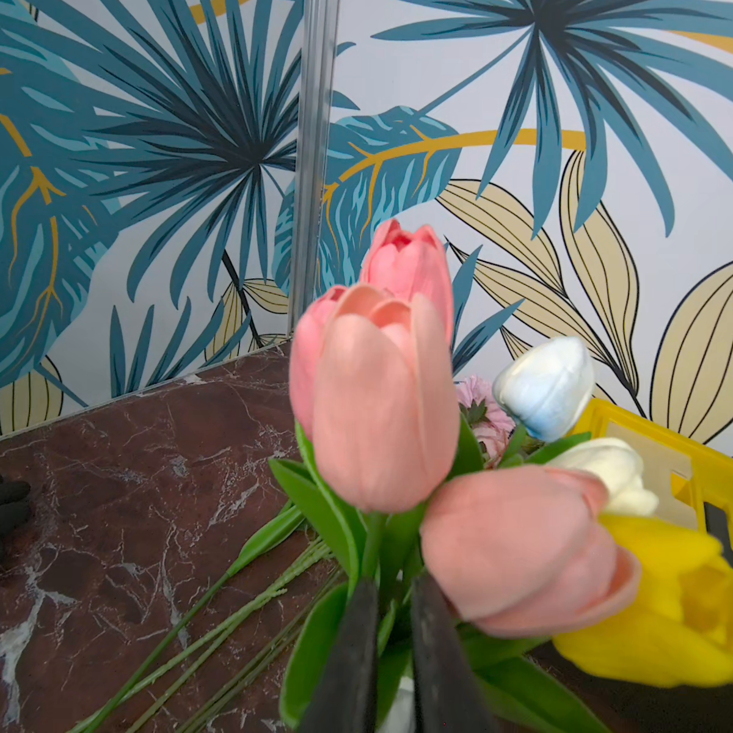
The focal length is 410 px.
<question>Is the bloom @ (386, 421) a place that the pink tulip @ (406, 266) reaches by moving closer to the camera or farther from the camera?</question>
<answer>Closer</answer>
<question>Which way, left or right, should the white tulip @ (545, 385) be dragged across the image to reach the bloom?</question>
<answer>Left</answer>
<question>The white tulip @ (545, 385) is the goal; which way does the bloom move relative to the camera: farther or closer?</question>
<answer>Farther</answer>
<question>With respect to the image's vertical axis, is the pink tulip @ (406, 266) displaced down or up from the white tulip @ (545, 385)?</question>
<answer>Up</answer>
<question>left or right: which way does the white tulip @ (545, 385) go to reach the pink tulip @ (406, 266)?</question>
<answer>Left</answer>
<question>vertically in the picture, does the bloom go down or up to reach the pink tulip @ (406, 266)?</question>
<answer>Up</answer>
